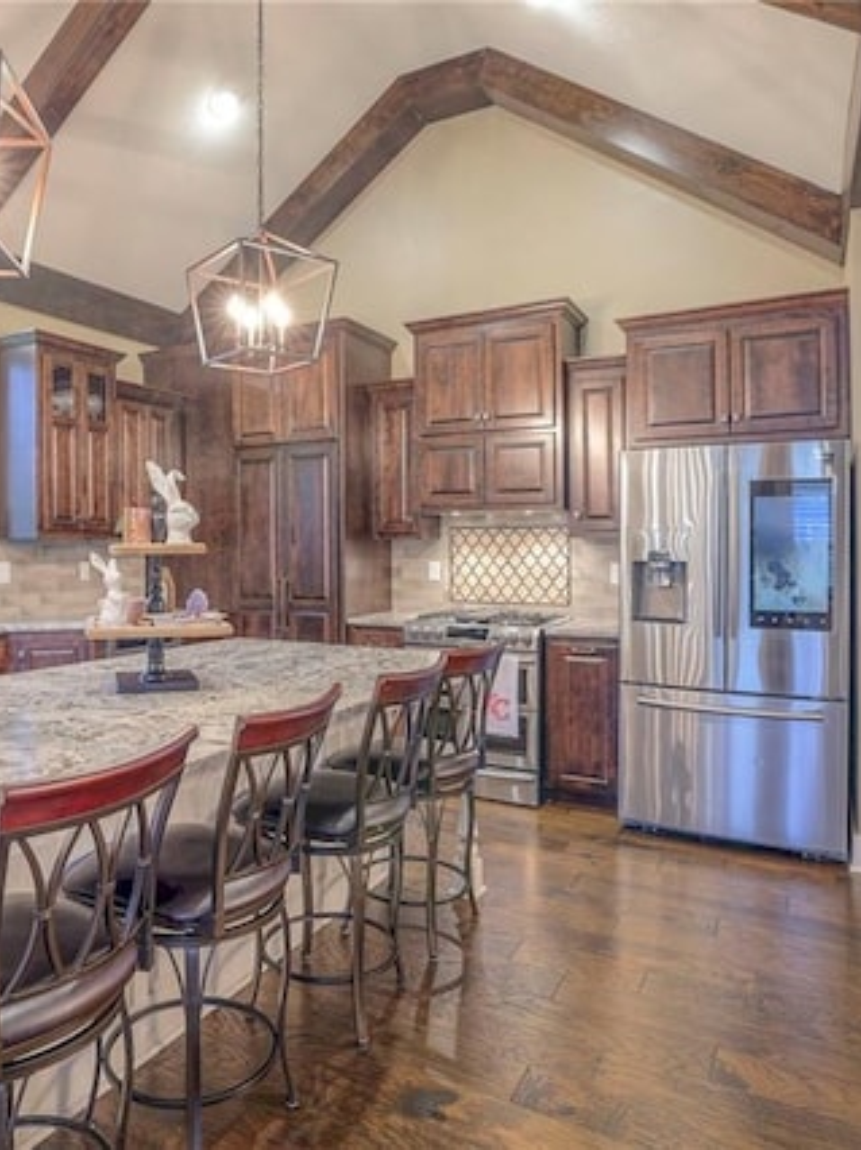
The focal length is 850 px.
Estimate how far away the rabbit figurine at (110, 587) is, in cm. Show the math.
Opposite edges: (102, 555), (112, 625)
Real size ≈ 21.2 cm
Size in pixels = √((112 − 102)² + (625 − 555)²) = 71 px
Distance from the camera = focal length × real size ÷ size in pixels = 850 × 21.2 ÷ 71 = 253.8 cm
